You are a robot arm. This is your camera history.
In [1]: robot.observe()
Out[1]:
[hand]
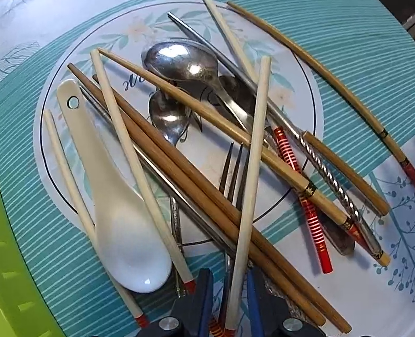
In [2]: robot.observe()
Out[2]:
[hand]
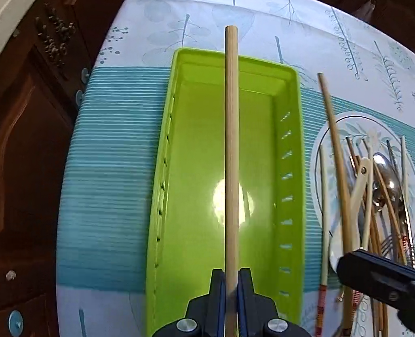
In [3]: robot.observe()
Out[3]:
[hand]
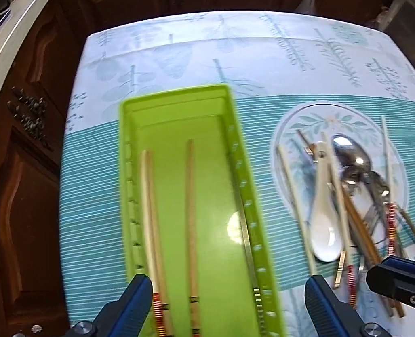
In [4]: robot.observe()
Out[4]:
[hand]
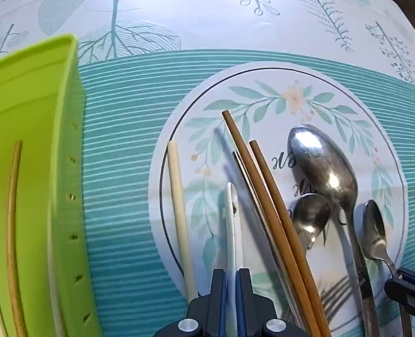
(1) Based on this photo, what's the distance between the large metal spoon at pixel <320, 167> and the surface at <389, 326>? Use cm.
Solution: 14.6 cm
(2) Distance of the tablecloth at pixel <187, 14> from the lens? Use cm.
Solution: 18.2 cm
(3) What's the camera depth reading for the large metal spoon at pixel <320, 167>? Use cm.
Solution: 14.6 cm
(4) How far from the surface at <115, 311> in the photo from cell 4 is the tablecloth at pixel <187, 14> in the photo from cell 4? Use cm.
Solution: 22.4 cm
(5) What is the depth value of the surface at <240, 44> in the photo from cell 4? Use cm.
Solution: 17.8 cm
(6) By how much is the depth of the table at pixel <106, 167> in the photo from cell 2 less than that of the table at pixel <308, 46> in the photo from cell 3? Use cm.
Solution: 14.9 cm
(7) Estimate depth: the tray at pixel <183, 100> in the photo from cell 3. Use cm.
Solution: 26.3 cm
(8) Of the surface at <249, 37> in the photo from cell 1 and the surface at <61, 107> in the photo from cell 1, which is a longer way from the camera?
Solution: the surface at <249, 37> in the photo from cell 1
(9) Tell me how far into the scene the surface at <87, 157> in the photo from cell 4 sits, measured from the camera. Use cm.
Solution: 13.9 cm
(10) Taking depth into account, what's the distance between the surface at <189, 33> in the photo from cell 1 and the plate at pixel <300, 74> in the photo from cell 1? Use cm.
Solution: 8.8 cm
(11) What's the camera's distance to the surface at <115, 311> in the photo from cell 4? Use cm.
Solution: 11.6 cm
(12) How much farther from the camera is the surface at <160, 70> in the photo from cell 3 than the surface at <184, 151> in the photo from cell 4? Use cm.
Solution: 18.4 cm
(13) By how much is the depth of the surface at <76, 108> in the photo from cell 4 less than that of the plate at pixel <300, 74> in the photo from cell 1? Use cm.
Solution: 4.2 cm
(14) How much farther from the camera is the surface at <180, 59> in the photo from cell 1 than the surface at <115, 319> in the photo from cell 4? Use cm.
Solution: 3.7 cm
